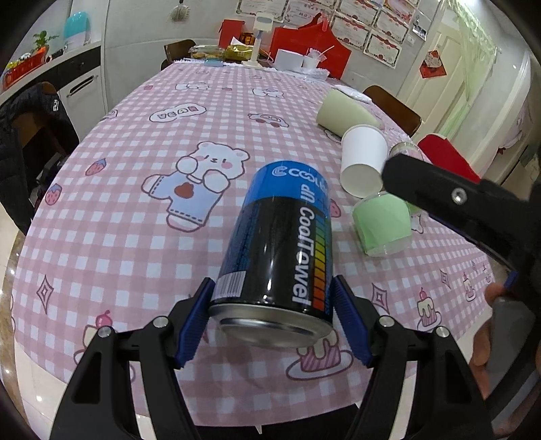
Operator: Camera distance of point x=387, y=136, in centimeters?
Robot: Roughly 46.0 cm
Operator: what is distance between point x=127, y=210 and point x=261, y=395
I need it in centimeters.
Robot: Roughly 18.4 cm
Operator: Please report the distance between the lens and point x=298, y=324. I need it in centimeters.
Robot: Roughly 8.0 cm
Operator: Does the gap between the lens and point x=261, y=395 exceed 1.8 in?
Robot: Yes
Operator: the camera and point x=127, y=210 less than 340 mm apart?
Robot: Yes
